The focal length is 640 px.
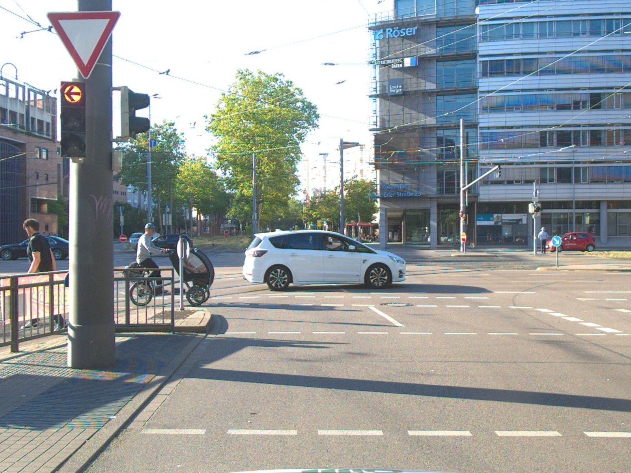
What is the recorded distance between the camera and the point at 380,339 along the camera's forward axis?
9.41 m

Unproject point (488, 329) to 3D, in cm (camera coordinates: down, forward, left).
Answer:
(147, 1060, -289)

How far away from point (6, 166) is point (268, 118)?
107 ft

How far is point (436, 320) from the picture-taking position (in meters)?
11.6

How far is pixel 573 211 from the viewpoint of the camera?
193 ft

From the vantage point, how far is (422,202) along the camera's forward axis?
63.2 meters

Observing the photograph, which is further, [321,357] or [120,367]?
[321,357]

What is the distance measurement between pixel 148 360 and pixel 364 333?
3626 mm

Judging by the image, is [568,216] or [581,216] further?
[581,216]

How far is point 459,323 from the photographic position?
442 inches

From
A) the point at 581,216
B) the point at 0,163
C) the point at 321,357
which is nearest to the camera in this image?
the point at 321,357

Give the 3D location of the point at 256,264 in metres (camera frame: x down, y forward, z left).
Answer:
(0.76, 17.91, 1.66)

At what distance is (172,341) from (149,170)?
54480 millimetres

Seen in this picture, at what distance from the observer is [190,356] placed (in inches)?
320

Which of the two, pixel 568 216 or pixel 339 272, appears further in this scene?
pixel 568 216

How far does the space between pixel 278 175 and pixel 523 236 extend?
2989 centimetres

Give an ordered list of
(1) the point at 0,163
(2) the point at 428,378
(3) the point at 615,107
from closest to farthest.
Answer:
(2) the point at 428,378 < (3) the point at 615,107 < (1) the point at 0,163

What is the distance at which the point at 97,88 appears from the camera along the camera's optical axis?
7.28 m

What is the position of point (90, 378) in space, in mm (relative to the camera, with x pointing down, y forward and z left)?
(1445, 6816, 2399)

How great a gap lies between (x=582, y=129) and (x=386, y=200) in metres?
19.4

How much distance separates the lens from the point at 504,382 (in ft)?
22.0

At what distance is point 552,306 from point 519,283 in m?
5.72

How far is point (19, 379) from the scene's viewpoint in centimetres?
682
